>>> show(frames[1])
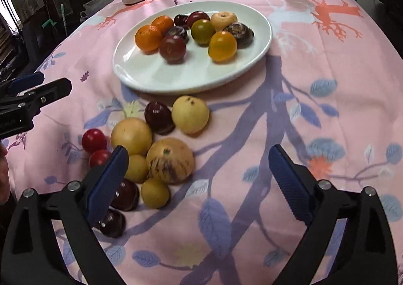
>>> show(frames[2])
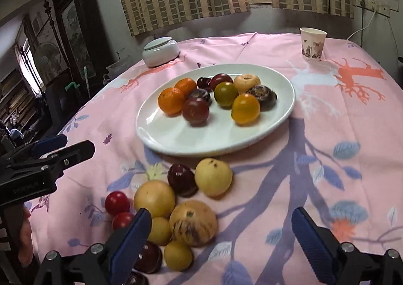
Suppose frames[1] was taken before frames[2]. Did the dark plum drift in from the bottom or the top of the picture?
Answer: the top
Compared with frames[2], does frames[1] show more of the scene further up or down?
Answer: down
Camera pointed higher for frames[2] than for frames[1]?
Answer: yes
